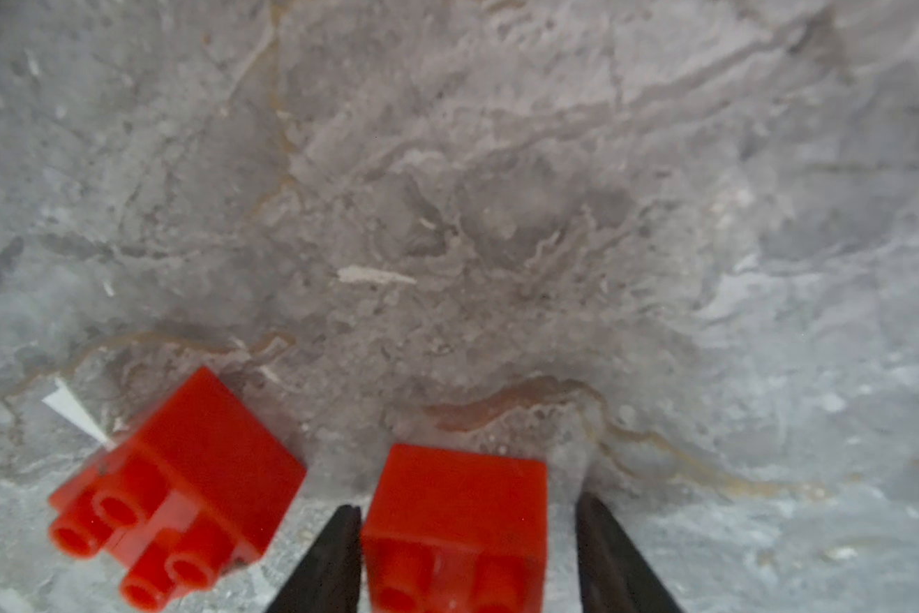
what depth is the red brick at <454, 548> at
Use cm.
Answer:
7.7
